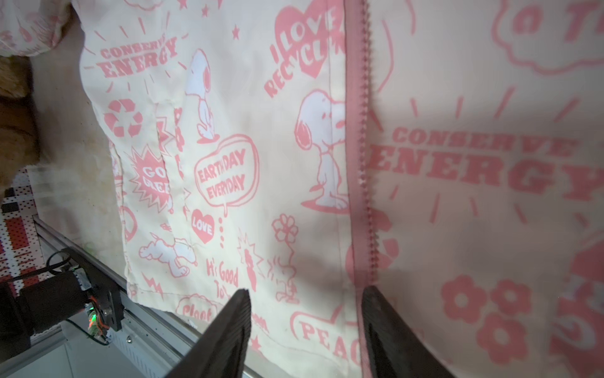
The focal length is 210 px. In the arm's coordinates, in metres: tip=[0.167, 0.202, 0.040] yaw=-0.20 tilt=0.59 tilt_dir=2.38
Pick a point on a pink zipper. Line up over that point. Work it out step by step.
Pink zipper: pixel (357, 60)
Spot straight below the gripper: (327, 277)
Offset right in the image ≈ 0.015 m
Offset up in the image ≈ 0.099 m
Image right, in the arm's axes = (cos(yaw), sin(yaw)) = (cos(-0.20), sin(-0.20)) = (0.980, -0.199)
Image up, in the arm's axes = (-sin(yaw), cos(yaw)) = (0.199, 0.980)
Move = offset right × image right + offset up × image up = 0.015 × (0.980, -0.199) + 0.099 × (0.199, 0.980) = (0.034, 0.094) m
Target = tip + move = (0.167, 0.202) + (0.034, 0.094) = (0.201, 0.296) m
Distance to move = √(0.034² + 0.094²) = 0.100 m
Lined up before moving (within 0.02 m)? 0.100 ≥ 0.02, so no
